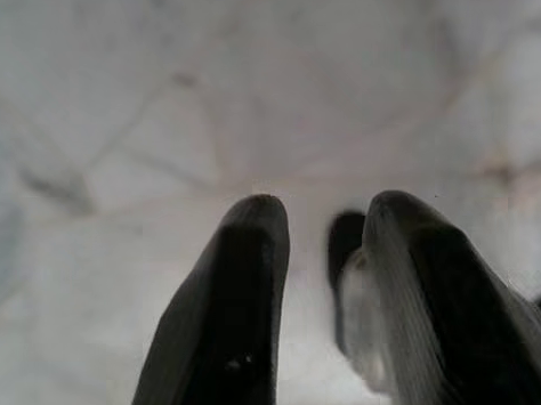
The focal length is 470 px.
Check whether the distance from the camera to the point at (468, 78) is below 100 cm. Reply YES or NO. YES
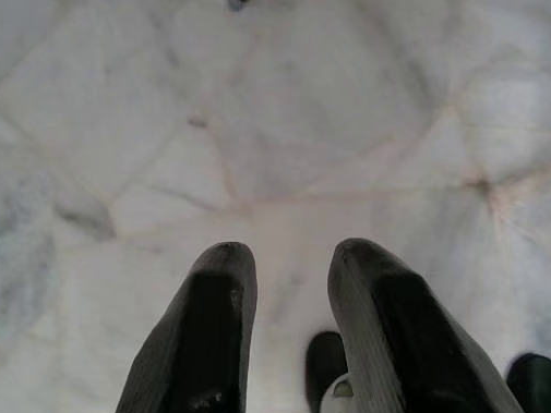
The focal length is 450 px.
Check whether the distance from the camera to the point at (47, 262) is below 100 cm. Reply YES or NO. YES
